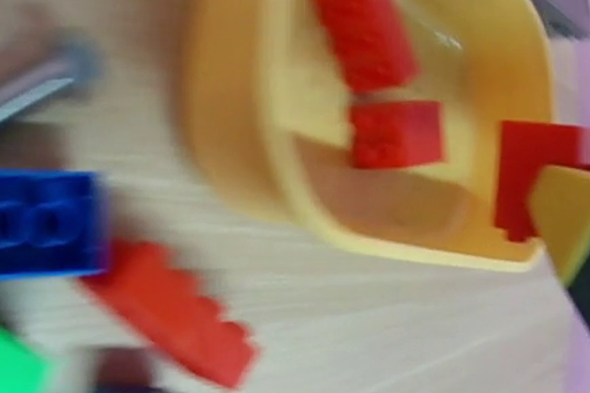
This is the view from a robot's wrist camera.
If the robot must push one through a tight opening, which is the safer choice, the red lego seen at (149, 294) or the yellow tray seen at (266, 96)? the red lego
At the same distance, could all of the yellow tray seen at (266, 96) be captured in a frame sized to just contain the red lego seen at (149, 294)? no
